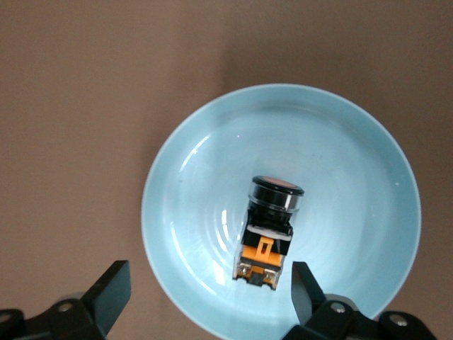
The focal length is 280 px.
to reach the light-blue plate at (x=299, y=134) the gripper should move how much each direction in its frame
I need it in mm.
58 millimetres right; 86 millimetres up; 27 millimetres forward
